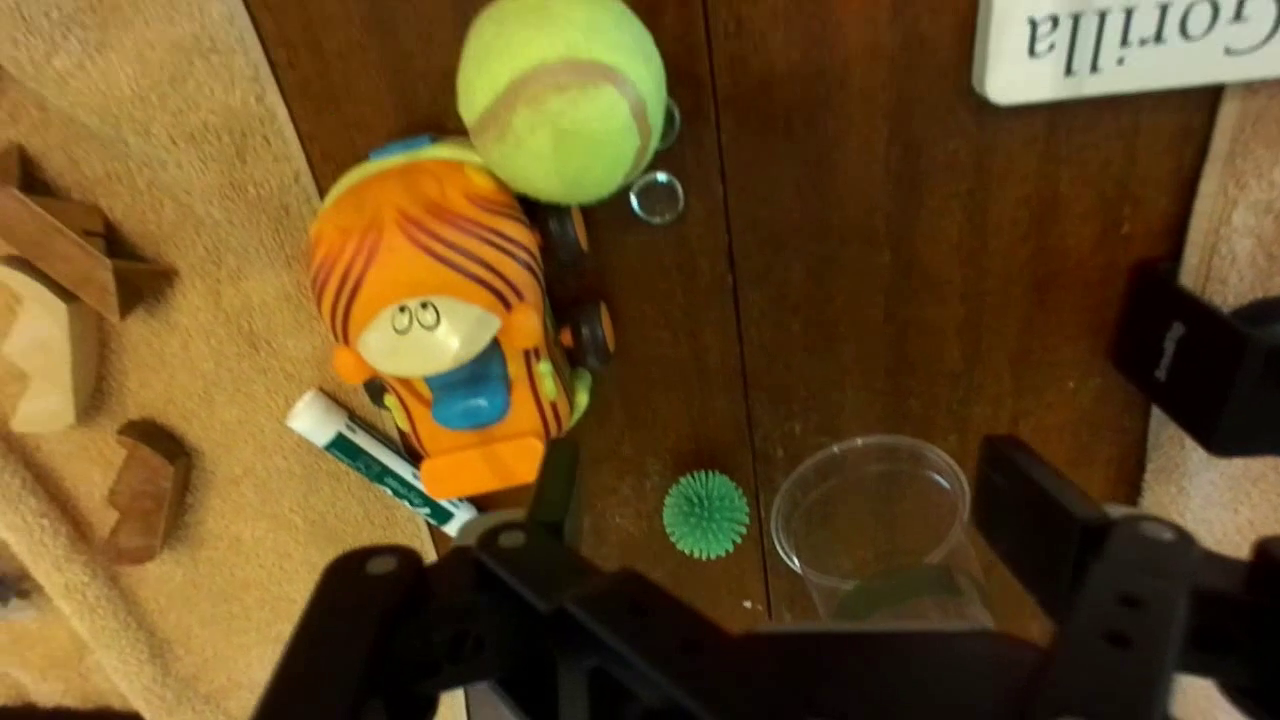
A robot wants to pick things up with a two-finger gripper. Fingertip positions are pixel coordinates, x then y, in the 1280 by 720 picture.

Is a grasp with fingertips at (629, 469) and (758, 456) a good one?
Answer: No

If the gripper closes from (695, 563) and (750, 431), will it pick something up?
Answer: Yes

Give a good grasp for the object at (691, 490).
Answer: [[640, 507], [764, 488]]

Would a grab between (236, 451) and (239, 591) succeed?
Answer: No

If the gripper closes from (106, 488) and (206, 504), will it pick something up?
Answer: Yes

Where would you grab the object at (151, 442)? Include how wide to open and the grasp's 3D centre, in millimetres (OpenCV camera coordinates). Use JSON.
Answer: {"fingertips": [[97, 474], [211, 503]], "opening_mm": 47, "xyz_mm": [-216, 55, 324]}

